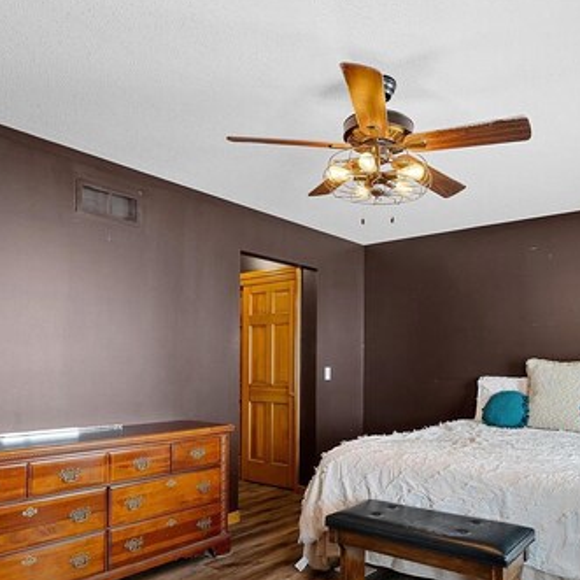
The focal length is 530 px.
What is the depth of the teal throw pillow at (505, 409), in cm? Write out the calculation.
Opposite edges: (481, 409), (529, 409)
Actual size ~ 35.6 cm
Apparent size = 529 - 481 = 48 px
Distance = focal length * actual size / apparent size = 530 * 35.6 / 48 = 393.1 cm
